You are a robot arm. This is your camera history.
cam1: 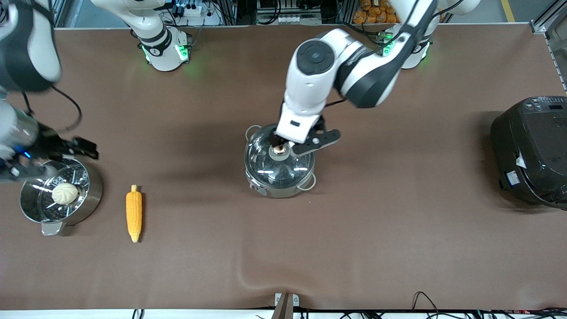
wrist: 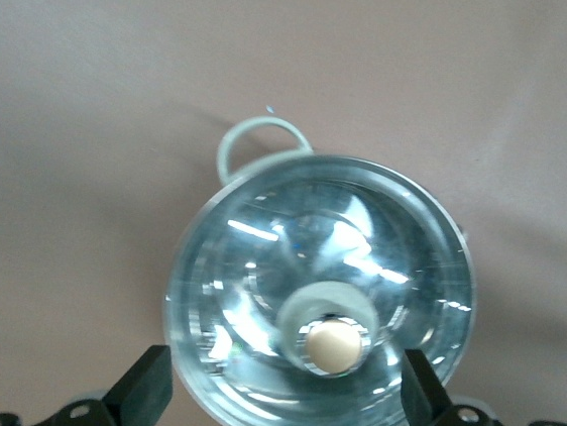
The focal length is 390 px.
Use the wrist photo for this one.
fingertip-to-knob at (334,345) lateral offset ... right 24mm
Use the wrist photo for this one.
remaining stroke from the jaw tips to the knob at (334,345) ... 70mm
